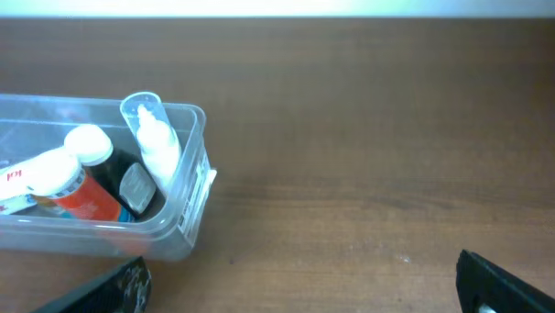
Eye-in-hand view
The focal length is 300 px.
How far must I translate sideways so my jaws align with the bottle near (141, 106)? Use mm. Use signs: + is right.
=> -115
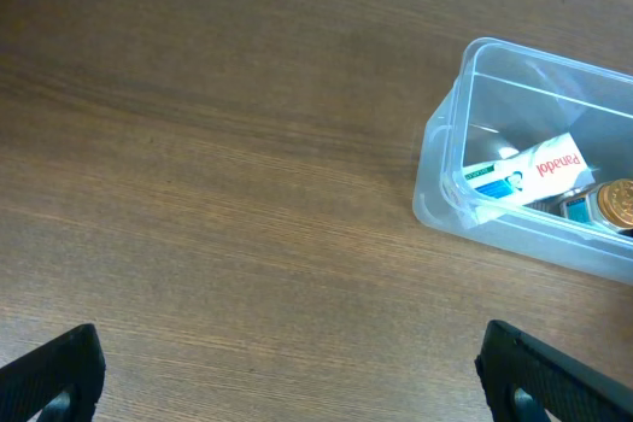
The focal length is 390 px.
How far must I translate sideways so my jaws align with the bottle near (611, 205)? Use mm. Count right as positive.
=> 253
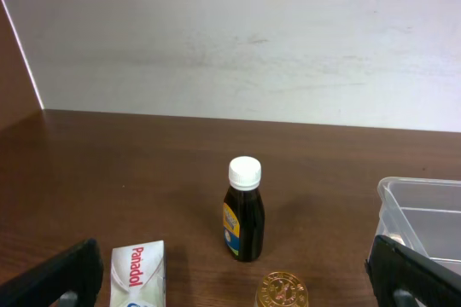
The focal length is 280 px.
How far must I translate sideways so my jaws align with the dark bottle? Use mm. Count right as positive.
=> 6
